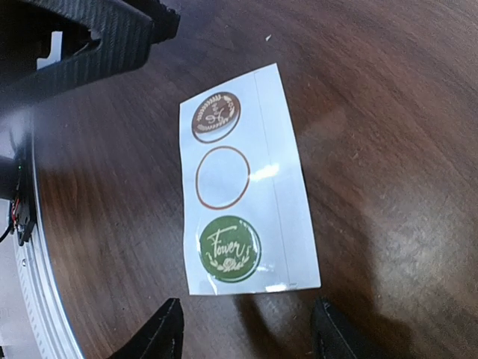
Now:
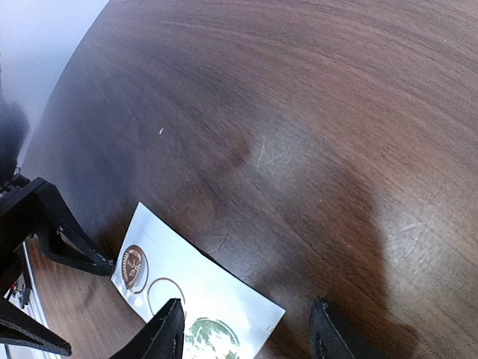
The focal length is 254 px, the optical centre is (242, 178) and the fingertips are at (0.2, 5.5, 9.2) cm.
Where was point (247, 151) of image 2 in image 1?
[384, 66]
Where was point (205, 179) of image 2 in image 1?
[334, 87]
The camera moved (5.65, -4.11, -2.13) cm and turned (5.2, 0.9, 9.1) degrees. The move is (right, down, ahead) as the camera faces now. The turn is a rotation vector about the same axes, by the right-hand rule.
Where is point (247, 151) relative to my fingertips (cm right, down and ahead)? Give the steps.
Same point in image 1: (384, 66)
Lens distortion: too large to triangulate
Estimated depth ≈ 13.0 cm
Right of the camera = (x - centre x) · depth / focal length = (247 - 242) · 13.0 / 254 = 0.3 cm
Down from the camera = (y - centre y) · depth / focal length = (151 - 178) · 13.0 / 254 = -1.4 cm
Offset = (right, down, depth) - fingertips = (0.3, -1.4, 13.0) - (0.2, 5.5, 9.2) = (0.1, -6.9, 3.8) cm
If I closed now, would that point be between the fingertips? no
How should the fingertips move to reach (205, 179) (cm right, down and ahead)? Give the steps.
Same point in image 1: (334, 87)
Lens distortion: large, but it has little effect on this depth
Without the rotation = (334, 87) rotated by (-5.2, -0.9, -9.1) degrees = (314, 100)
Shift in x = 314 - 205 = 109 px
Pixels from centre = 314 - 242 = 72 px
Depth = (focal length · move right - pixels from centre · move ahead) / shift = (254 · 5.65 - 72 · (-2.13)) / 109 = (1435.1 - (-153.36)) / 109 = 1588.46 / 109 = 14.6 cm
Right of the camera = (x - centre x) · depth / focal length = (205 - 242) · 14.6 / 254 = -2.1 cm
Down from the camera = (y - centre y) · depth / focal length = (179 - 178) · 14.6 / 254 = 0.1 cm
Offset = (right, down, depth) - fingertips = (-2.1, 0.1, 14.6) - (0.2, 5.5, 9.2) = (-2.3, -5.4, 5.4) cm
If I closed now, would that point be between the fingertips? no
